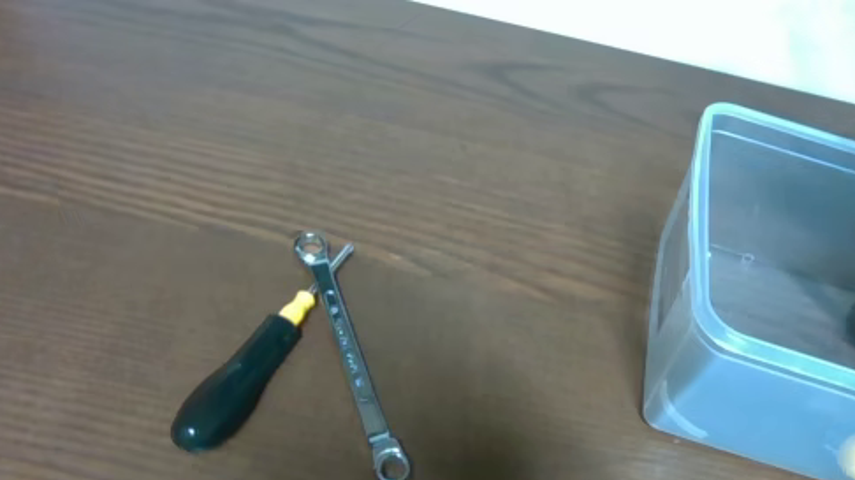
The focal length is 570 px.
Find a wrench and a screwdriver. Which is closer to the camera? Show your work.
Wrench: pixel (310, 247), depth ≈ 34.5 cm
Screwdriver: pixel (213, 414), depth ≈ 25.5 cm
Compare the depths: 25.5 < 34.5
Closer to the camera: screwdriver
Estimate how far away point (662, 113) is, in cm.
51.6
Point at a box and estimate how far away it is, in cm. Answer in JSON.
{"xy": [780, 384], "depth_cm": 23.0}
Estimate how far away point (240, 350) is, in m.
0.281
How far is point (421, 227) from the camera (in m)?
0.374
